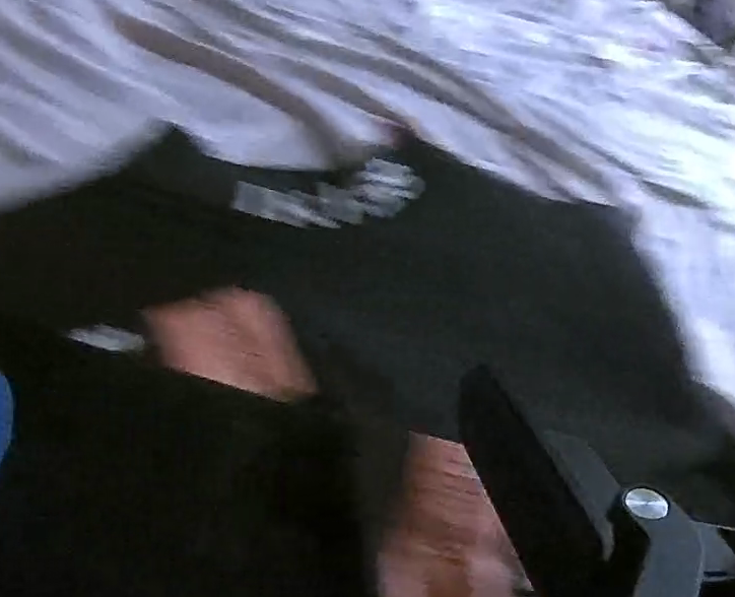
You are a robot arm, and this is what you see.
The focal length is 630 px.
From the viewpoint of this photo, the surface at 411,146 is 32.7 centimetres away.
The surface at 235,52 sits 36.2 centimetres from the camera.
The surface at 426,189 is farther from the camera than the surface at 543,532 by 23.0 centimetres.
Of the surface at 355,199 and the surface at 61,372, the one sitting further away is the surface at 355,199.
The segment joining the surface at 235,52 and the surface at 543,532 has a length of 35.0 centimetres.
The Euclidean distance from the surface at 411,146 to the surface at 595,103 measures 25.6 centimetres.
